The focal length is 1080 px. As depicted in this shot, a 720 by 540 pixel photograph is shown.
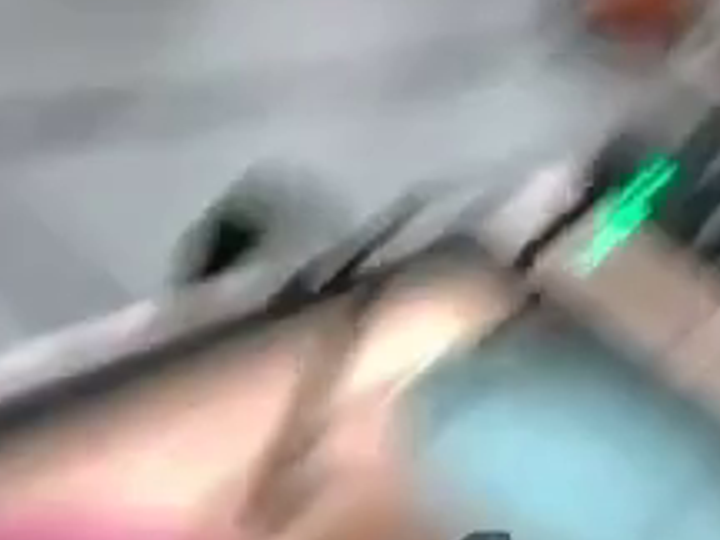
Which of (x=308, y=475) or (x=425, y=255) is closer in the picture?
(x=308, y=475)

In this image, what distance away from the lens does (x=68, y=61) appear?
9.096 feet

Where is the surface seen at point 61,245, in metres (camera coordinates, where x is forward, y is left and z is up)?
(2.186, 0.544, 0.038)

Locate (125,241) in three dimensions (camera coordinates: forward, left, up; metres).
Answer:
(2.262, 0.445, 0.048)

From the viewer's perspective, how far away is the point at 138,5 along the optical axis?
3161 millimetres

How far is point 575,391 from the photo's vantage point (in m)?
0.584

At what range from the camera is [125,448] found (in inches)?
21.52

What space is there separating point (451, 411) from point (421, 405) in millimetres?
22

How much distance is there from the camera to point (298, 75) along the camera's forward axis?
10.376ft

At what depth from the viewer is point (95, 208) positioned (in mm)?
2324

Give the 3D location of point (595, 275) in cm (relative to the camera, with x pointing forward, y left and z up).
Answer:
(85.2, -18.8, -0.3)

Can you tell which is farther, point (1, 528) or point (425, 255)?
point (425, 255)

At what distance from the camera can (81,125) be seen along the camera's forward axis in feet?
8.445

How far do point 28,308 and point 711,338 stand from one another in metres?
1.435

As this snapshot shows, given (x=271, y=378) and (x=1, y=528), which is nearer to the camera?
(x=1, y=528)

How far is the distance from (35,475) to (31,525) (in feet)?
0.099

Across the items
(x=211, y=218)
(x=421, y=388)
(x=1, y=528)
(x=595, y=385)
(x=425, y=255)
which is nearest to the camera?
(x=1, y=528)

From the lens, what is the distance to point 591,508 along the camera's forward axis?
0.523m

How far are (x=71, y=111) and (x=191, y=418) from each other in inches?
83.70

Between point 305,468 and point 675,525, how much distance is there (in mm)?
190

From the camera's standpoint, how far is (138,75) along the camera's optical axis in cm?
285.6

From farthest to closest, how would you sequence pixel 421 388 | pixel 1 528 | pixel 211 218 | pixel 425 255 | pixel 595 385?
pixel 425 255, pixel 211 218, pixel 595 385, pixel 421 388, pixel 1 528

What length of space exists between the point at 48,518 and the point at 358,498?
0.134 meters
